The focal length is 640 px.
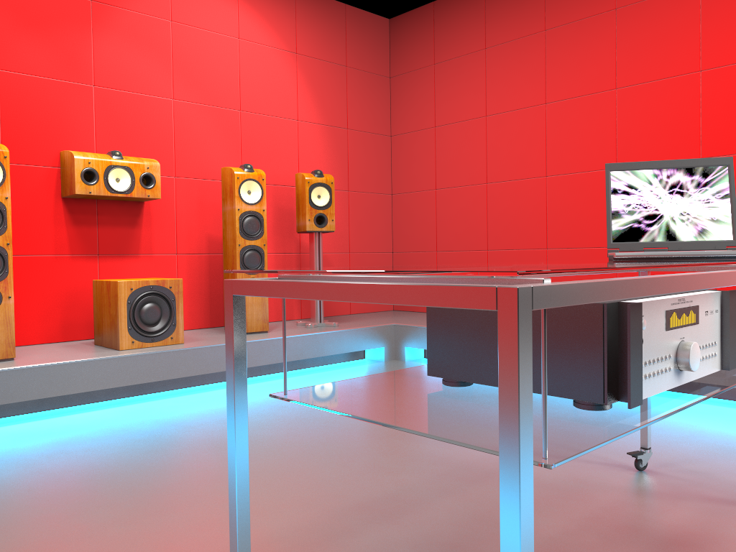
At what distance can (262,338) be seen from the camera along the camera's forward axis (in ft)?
12.0

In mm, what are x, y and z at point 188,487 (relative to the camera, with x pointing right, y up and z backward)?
(-558, -659, -1984)

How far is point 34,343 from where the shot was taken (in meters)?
3.56

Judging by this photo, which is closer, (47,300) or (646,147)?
(47,300)

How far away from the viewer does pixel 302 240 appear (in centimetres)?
483

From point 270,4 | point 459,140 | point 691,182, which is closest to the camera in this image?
point 691,182

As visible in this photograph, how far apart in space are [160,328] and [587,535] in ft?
8.18

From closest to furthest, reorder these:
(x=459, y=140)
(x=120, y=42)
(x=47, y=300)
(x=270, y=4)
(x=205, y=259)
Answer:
(x=47, y=300) → (x=120, y=42) → (x=205, y=259) → (x=270, y=4) → (x=459, y=140)

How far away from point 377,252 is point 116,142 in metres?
2.30

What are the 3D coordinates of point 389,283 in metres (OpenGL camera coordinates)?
(0.02, -0.01, -0.75)

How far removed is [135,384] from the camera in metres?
3.36

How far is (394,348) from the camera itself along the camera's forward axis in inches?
173

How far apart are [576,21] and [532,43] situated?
34cm

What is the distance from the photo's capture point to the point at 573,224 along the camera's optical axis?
4.27 m

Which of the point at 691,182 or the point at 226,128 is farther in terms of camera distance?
the point at 226,128

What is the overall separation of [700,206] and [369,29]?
4.07 metres

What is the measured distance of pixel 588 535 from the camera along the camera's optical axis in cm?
160

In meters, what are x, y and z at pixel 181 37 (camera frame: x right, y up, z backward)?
(-1.21, 1.55, -4.15)

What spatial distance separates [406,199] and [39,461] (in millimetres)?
3683

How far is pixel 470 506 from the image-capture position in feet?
5.91

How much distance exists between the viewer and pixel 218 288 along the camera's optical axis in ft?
14.3

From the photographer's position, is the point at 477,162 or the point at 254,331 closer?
the point at 254,331

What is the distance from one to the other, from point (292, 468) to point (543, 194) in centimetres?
296
